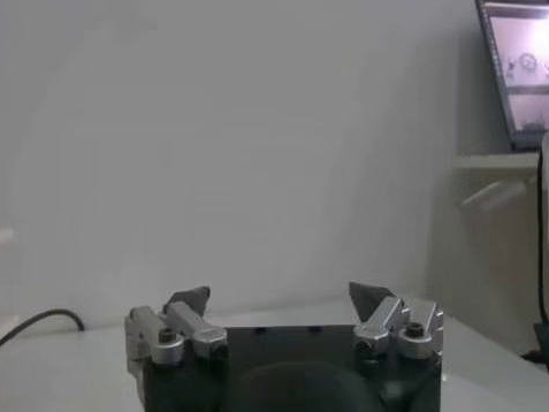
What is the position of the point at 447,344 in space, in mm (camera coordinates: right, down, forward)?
(208, 167, 454)

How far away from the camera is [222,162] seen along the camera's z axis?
547mm

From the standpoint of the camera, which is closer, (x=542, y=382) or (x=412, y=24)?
(x=542, y=382)

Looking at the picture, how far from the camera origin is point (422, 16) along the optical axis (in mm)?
589

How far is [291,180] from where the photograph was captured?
1.876 feet

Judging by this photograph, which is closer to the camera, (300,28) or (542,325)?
(542,325)

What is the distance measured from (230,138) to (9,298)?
1.231 ft

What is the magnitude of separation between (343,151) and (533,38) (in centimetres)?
33.8

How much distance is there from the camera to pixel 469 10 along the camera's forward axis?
0.605 metres

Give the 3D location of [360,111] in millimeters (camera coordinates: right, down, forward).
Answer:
(132, -145, 582)

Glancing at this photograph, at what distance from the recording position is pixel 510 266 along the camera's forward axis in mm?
660

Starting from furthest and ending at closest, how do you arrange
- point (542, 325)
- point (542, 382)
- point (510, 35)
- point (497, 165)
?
point (510, 35) > point (497, 165) > point (542, 325) > point (542, 382)

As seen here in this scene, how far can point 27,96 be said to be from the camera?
481mm

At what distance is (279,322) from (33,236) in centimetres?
35.6

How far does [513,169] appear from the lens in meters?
0.492

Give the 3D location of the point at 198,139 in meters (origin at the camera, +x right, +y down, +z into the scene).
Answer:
(-0.107, -0.093, 0.535)

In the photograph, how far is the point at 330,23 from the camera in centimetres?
55.8

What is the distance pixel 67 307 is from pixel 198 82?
36.6cm

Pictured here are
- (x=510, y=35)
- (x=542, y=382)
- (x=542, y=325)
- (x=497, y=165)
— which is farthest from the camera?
(x=510, y=35)

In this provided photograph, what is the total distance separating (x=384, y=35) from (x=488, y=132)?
23.9 centimetres

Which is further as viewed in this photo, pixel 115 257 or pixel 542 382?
pixel 115 257

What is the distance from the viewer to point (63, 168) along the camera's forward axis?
1.647ft

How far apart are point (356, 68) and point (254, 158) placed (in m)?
0.205
